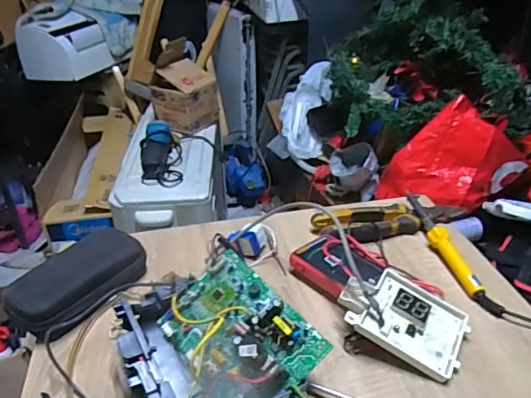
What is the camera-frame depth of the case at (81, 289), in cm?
60.9
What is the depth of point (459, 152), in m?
1.077
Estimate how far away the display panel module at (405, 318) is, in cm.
51.7
